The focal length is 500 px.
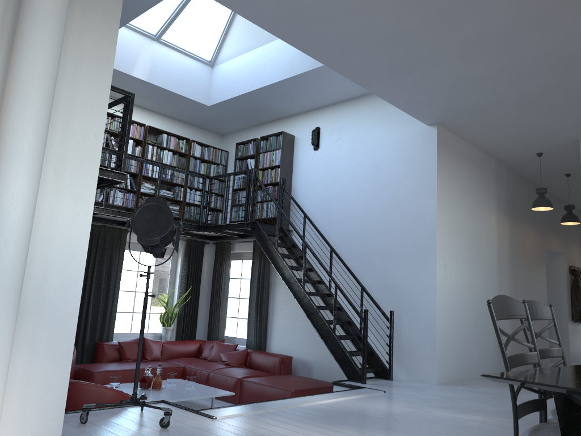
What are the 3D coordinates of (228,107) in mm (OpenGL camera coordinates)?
(-1045, 1527, -8456)

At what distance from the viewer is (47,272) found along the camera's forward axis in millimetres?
2909

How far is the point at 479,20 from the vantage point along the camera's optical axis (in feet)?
14.1

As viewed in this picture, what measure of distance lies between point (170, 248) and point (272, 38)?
4072mm

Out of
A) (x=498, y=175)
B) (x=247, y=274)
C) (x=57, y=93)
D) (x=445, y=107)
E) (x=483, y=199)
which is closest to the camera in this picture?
(x=57, y=93)

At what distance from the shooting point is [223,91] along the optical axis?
8262 mm

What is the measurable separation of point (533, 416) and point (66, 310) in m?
3.99

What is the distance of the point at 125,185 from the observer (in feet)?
26.4

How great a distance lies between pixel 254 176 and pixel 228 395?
315 cm

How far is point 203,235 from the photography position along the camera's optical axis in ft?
30.7

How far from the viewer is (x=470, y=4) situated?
4072mm

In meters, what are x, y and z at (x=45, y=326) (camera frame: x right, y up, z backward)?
(-1.40, -0.74, -2.87)

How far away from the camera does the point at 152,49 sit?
777cm

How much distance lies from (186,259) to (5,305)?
6554 mm

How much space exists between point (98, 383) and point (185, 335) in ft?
7.51

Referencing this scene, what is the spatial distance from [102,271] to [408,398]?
5.04 meters

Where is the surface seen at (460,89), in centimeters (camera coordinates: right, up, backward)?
(191, 121, -565)

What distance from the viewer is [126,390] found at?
6004 millimetres

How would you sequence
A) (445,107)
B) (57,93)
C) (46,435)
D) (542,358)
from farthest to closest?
1. (445,107)
2. (57,93)
3. (46,435)
4. (542,358)

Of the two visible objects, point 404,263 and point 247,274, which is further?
point 247,274

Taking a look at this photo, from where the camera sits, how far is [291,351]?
7690mm

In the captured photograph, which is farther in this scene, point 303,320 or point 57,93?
point 303,320

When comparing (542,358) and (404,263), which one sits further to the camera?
(404,263)
